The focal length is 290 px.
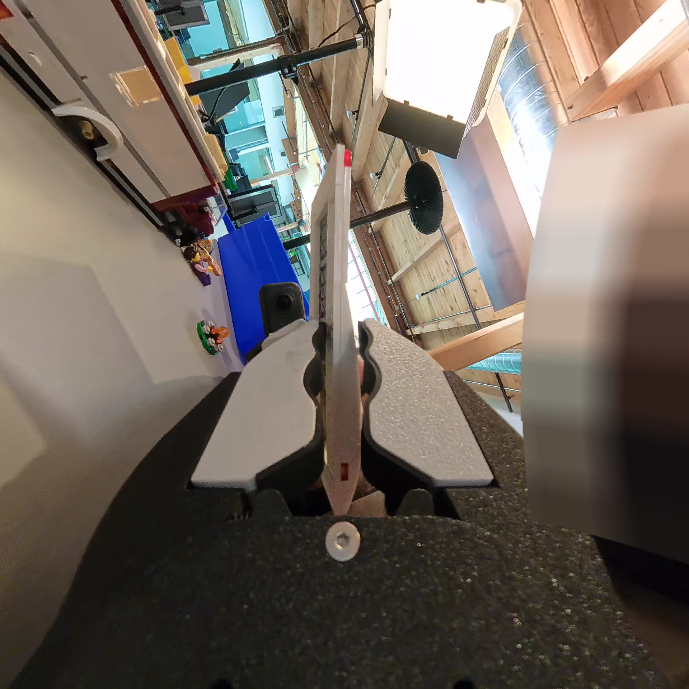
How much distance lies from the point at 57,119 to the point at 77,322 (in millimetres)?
134

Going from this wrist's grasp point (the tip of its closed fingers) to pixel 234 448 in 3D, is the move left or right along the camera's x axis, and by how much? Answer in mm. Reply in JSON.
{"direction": "left", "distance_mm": 26}

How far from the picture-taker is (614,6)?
5.879 feet

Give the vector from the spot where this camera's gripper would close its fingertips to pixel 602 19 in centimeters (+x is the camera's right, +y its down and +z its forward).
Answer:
(166.7, -208.5, 172.1)

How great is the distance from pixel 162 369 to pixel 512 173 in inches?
110.53

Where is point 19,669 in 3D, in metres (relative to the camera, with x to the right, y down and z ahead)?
(-0.071, 0.071, 0.063)

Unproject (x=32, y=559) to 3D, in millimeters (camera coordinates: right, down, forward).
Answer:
(-79, 54, 73)

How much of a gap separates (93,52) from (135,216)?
0.308 ft

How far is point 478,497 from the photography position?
60mm

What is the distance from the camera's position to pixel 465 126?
2.289 ft

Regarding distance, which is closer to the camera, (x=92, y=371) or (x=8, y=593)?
(x=8, y=593)

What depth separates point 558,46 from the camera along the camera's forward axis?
6.775ft

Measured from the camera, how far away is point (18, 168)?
119 mm

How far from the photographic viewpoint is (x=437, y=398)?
0.277ft

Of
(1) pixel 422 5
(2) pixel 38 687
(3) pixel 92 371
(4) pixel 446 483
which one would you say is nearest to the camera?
(2) pixel 38 687

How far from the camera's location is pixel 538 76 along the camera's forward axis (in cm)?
165.8

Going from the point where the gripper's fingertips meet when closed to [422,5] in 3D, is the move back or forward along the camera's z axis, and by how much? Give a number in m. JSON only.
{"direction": "forward", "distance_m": 0.437}

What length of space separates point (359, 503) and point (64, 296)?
0.274 metres

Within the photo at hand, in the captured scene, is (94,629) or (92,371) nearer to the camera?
(94,629)

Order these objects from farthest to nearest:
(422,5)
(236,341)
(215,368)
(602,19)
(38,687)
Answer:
(602,19)
(422,5)
(236,341)
(215,368)
(38,687)

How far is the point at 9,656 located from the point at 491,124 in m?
3.100

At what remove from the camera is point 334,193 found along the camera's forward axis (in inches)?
4.99

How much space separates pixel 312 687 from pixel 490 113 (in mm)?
3092

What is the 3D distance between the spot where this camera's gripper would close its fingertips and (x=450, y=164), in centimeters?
265.7

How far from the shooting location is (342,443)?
129mm

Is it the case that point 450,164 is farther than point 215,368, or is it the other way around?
point 450,164

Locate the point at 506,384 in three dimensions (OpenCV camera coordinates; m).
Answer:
(2.232, 0.547, 3.991)
